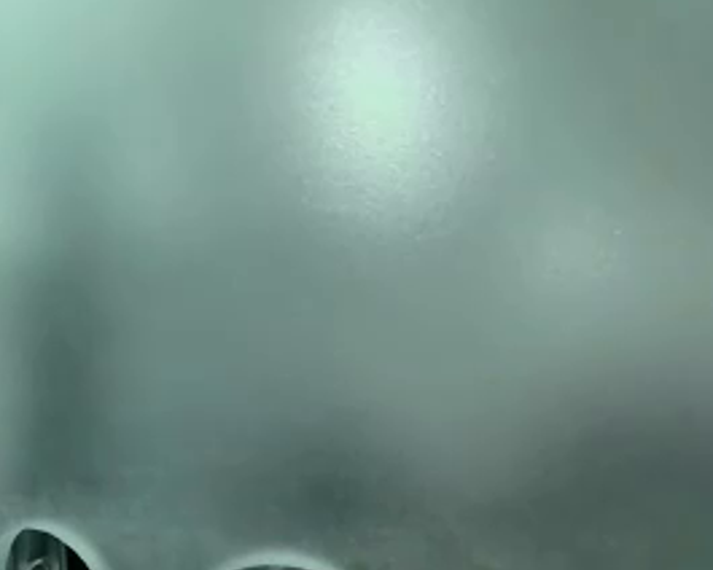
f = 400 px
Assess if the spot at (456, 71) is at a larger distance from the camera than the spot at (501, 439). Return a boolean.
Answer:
True
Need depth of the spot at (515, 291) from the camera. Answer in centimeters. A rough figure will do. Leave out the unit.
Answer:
12
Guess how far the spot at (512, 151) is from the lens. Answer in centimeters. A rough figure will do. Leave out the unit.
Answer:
13
